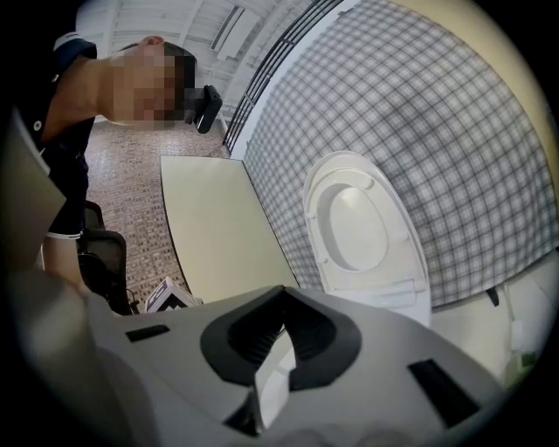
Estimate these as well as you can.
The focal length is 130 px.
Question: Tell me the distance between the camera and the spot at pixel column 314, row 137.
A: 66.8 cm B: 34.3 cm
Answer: A

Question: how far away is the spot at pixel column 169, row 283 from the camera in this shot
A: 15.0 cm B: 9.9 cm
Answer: A

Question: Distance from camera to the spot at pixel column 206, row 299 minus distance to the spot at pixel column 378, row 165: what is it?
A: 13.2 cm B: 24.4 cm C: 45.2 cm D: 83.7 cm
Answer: B

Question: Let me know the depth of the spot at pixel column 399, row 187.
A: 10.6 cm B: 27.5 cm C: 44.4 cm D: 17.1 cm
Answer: C

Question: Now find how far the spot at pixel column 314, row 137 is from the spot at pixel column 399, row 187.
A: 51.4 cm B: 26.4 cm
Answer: A

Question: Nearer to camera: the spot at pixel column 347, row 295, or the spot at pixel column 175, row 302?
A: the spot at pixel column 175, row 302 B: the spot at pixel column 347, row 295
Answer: A

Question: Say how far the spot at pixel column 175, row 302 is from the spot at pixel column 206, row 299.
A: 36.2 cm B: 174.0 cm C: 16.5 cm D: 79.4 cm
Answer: D

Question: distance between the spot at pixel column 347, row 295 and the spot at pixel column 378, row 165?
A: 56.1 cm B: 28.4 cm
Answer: A

